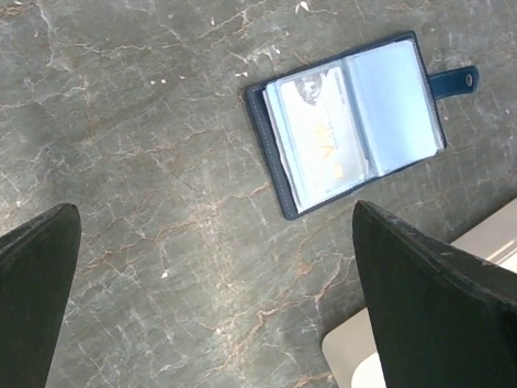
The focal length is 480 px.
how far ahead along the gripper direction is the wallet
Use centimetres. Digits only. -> 17
